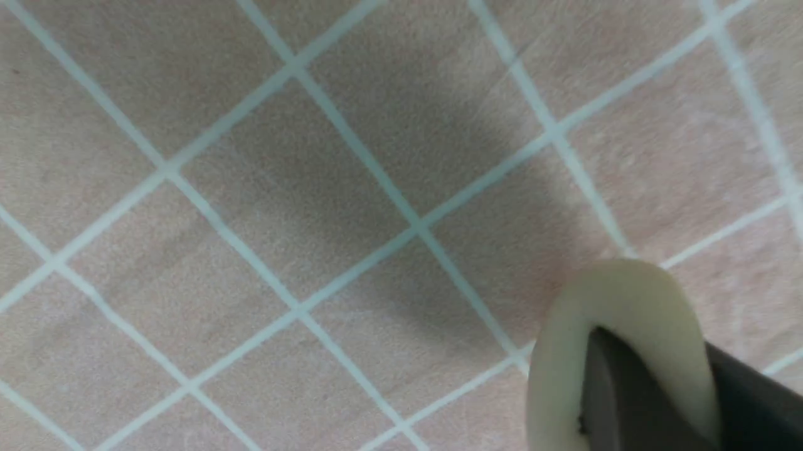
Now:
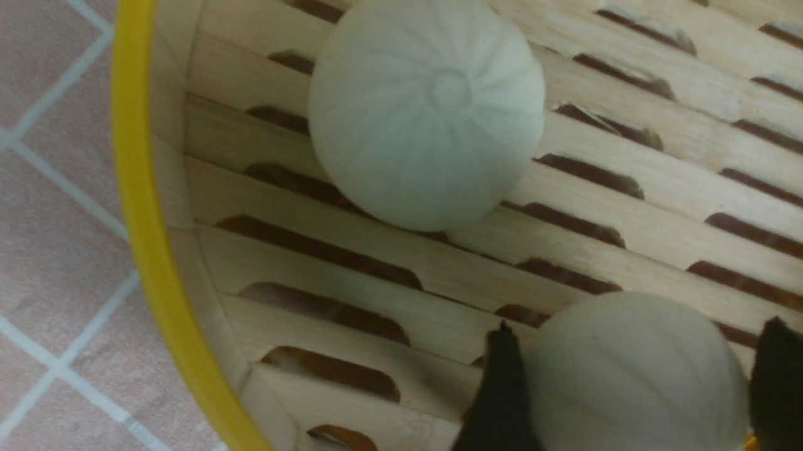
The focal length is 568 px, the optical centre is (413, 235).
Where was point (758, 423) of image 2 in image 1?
on the gripper
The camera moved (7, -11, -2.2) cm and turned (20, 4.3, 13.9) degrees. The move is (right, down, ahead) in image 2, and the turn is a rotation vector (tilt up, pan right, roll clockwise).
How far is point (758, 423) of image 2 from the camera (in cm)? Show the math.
Match in image 1: it moves with the camera, so can't triangulate
Depth by eye ≈ 10.6 cm
